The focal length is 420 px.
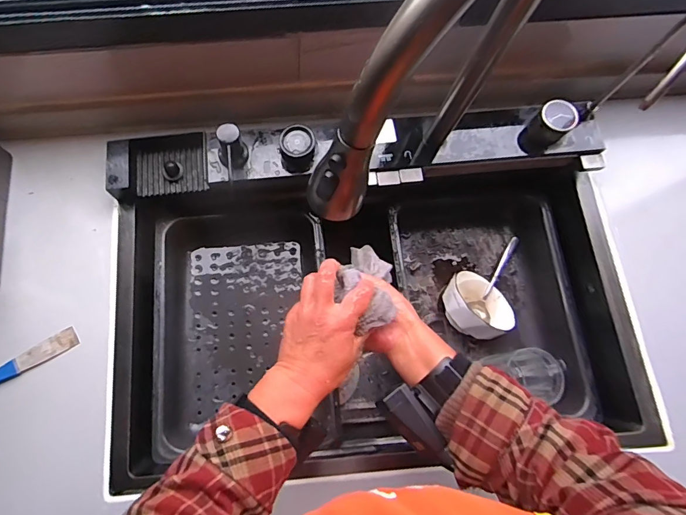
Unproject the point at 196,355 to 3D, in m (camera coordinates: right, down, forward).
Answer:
(-0.237, 0.158, 0.654)

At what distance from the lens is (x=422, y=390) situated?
0.435 metres

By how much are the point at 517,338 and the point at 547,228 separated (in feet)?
0.607

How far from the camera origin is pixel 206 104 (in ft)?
2.031

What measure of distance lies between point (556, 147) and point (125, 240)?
614 mm

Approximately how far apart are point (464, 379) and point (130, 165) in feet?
1.651

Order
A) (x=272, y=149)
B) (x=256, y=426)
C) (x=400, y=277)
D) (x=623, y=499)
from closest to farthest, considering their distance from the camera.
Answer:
(x=623, y=499)
(x=256, y=426)
(x=272, y=149)
(x=400, y=277)

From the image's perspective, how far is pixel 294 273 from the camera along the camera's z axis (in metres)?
0.713

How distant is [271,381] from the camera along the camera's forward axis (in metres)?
0.399

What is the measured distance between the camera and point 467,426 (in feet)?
1.316

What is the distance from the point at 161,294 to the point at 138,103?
0.292 metres

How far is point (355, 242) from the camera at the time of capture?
2.675 feet

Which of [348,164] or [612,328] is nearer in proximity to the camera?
[348,164]

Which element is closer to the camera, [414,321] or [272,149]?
[414,321]

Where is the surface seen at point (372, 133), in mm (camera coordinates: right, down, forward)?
(19, -83, 285)

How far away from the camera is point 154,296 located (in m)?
0.588

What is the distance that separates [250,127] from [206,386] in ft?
1.317

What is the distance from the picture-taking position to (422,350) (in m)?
0.452

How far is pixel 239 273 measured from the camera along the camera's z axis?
69.8cm

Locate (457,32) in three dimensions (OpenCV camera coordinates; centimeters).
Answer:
(13.7, -27.6, 52.8)

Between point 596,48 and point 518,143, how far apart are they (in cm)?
17.9

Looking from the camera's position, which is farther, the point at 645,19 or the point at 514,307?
the point at 514,307

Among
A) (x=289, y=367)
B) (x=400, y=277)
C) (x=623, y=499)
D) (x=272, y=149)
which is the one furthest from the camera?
(x=400, y=277)
